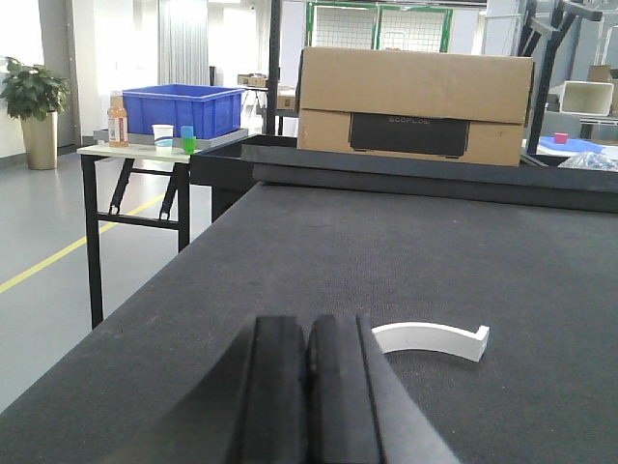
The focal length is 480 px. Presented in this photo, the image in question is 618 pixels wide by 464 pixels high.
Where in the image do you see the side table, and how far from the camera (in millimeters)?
[107,153], 1642 millimeters

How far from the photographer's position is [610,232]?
32.77 inches

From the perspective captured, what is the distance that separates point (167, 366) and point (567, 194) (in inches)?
35.42

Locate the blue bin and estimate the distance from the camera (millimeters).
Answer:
[184,107], 1784 millimeters

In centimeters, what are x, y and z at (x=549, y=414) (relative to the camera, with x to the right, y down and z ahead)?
(18.6, 15.0, 35.3)

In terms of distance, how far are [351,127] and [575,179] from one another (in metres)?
0.469

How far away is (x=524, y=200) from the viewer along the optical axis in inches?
39.51

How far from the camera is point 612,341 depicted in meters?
0.458

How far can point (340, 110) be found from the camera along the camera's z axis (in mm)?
1052

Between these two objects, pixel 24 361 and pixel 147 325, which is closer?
pixel 147 325

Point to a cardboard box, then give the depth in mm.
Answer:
[415, 101], 1023 mm

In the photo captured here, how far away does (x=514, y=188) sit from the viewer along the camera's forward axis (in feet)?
3.295

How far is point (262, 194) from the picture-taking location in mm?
1000

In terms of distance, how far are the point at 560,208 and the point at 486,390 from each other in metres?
0.740

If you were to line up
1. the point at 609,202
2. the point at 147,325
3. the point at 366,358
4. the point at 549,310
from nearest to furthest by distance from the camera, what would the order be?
the point at 366,358 → the point at 147,325 → the point at 549,310 → the point at 609,202

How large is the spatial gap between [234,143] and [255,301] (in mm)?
1475

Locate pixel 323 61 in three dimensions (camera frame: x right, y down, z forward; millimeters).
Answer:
(58, -322, 1040)

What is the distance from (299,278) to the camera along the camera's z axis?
1.920 ft

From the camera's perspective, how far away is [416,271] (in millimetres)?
617
